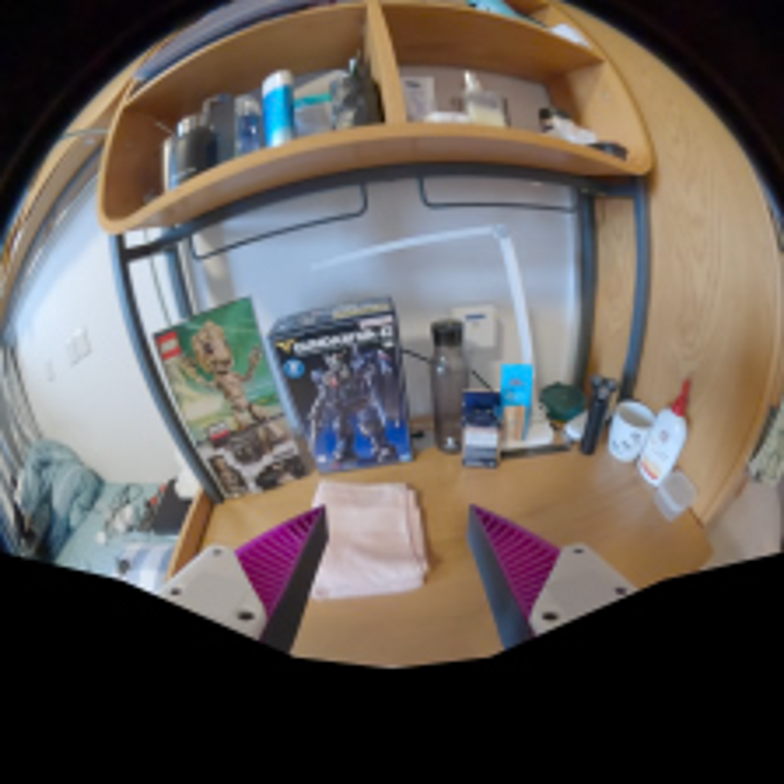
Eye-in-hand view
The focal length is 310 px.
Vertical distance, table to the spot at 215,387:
24.1 centimeters.
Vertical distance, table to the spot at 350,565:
5.2 centimeters.
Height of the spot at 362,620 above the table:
0.0 centimeters.
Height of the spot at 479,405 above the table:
12.3 centimeters.
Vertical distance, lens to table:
42.5 centimeters.
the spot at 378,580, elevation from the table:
4.2 centimeters.
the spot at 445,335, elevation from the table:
24.6 centimeters.
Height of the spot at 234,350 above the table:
29.1 centimeters.
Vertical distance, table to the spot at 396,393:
16.9 centimeters.
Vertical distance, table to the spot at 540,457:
0.0 centimeters.
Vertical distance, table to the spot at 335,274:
35.5 centimeters.
